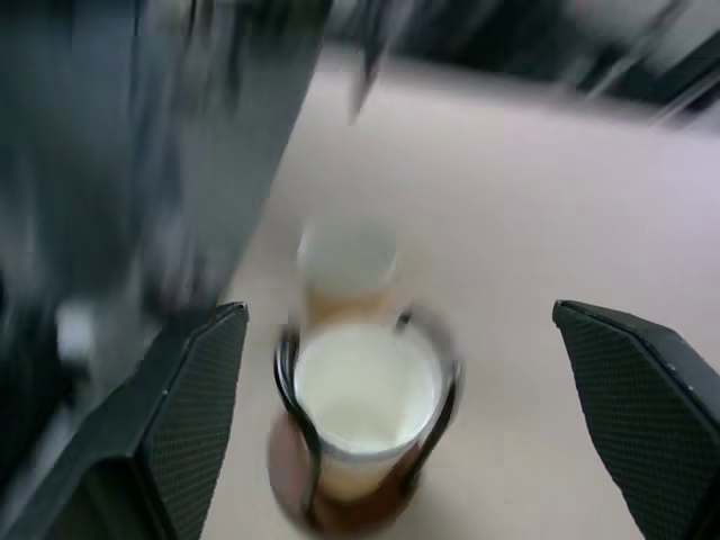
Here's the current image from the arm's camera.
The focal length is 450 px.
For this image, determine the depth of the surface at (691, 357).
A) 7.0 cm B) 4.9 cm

A

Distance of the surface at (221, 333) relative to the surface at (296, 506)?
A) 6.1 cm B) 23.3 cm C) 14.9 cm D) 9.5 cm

B

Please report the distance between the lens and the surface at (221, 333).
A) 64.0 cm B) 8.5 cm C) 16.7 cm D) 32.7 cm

B

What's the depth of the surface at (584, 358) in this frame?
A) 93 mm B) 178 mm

A

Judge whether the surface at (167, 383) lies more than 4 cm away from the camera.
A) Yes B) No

A

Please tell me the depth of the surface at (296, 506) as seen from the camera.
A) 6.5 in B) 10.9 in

B

